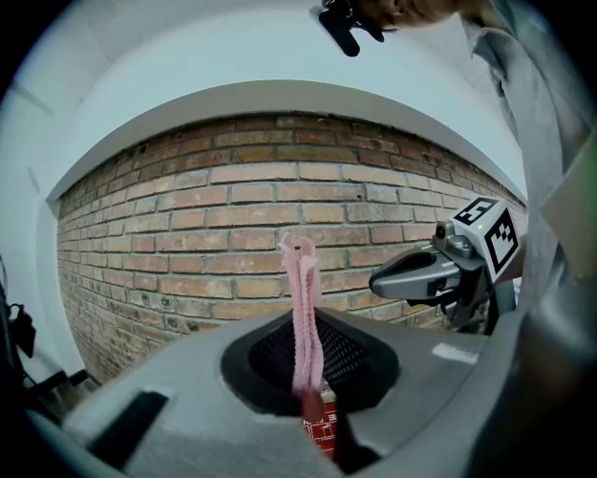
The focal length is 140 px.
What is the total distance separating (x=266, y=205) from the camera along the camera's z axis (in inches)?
13.92

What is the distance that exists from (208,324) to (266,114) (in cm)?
64.2

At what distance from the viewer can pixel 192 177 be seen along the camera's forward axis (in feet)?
1.11

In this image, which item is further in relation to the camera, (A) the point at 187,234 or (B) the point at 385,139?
(B) the point at 385,139

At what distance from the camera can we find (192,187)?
33.8 cm

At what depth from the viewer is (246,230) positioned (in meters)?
0.34

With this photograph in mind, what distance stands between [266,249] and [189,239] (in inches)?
8.46

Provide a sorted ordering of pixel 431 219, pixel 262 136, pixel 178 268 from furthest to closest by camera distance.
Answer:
pixel 431 219
pixel 262 136
pixel 178 268

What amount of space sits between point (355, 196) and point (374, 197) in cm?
6.2

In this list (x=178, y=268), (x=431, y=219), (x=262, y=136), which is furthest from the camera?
(x=431, y=219)

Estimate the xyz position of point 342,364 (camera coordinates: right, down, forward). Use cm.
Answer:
(2.5, 7.2, 6.5)

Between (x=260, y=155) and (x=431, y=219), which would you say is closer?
(x=260, y=155)

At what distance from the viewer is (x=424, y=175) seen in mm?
401

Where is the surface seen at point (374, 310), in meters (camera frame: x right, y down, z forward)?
(0.218, 0.204, 0.360)

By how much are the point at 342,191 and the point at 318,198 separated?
0.07 metres

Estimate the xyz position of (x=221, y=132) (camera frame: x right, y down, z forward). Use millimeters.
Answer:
(-236, -326, 350)

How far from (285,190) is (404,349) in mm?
366

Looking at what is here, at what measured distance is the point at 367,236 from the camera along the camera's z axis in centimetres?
36.9

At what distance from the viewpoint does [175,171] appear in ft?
1.10

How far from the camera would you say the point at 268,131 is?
1.186ft

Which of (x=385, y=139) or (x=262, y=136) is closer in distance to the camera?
(x=262, y=136)

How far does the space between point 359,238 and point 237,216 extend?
0.32m

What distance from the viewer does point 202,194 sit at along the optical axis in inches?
13.38
